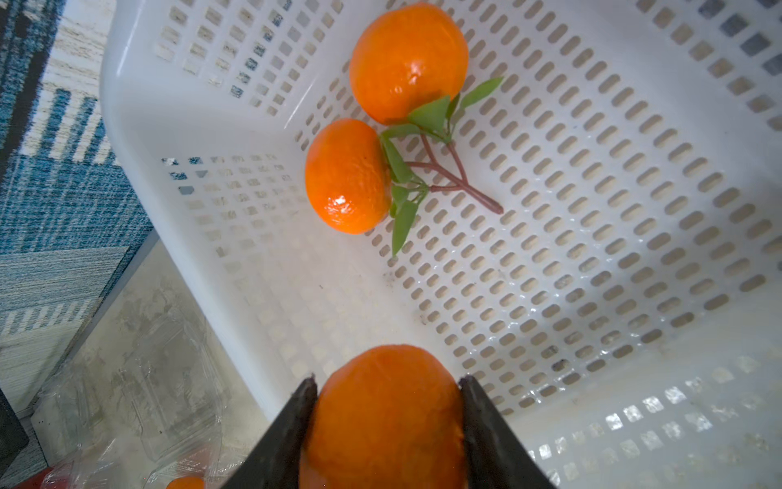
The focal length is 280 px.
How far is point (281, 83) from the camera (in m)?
0.201
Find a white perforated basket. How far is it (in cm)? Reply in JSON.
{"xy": [601, 299], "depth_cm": 16.1}
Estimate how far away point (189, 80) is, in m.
0.168
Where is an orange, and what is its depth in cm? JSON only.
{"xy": [411, 55], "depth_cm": 13.2}
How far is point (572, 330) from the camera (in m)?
0.169
